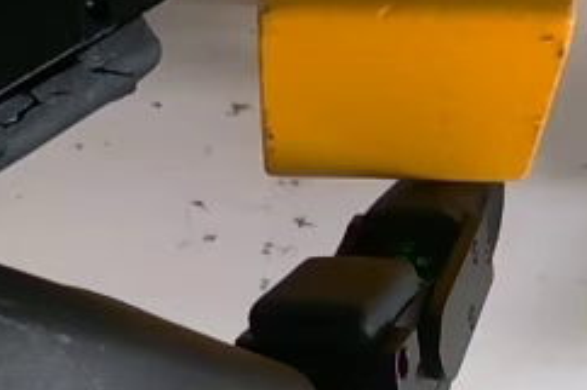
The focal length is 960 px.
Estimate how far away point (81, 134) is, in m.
0.256
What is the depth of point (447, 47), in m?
0.150
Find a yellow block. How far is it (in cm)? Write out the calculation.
Position in the image: (418, 6)
Endpoints: (260, 7), (571, 7)
Size in pixels = 571 - 260 = 311 px
Actual size ≈ 4.7 cm
Distance = focal length * actual size / size in pixels = 960 * 4.7 / 311 = 14.5 cm
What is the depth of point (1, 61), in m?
0.088
